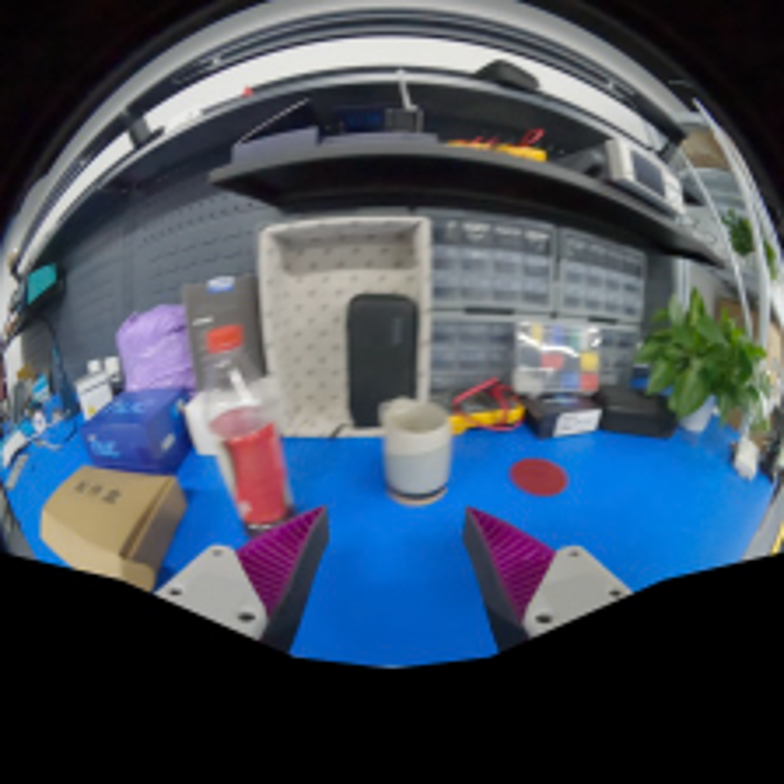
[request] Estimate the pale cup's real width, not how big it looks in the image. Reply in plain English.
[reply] Side to side, the width of the pale cup is about 7.4 centimetres.
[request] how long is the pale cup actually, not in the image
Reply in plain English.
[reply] The longest visible dimension of the pale cup is 12.1 centimetres.
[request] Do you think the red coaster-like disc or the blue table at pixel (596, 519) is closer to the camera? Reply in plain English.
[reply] In this photo, of the red coaster-like disc and the blue table, the one closer to the camera is the blue table.
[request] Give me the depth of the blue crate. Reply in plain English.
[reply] The distance between the lens and the blue crate is 34.1 centimetres.
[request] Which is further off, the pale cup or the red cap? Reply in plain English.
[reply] Of the two, the pale cup and the red cap, the farther is the pale cup.
